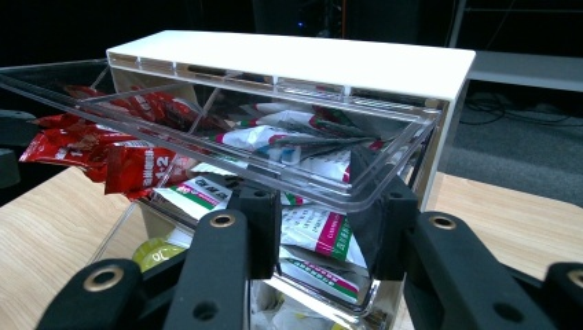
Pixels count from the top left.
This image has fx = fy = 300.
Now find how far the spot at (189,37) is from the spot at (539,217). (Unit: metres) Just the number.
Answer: 0.452
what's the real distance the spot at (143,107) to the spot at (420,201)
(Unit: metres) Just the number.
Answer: 0.184
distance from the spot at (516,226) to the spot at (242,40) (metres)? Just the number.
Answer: 0.385
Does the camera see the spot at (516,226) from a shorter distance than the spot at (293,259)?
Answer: No.
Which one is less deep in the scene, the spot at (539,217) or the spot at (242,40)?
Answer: spot at (242,40)
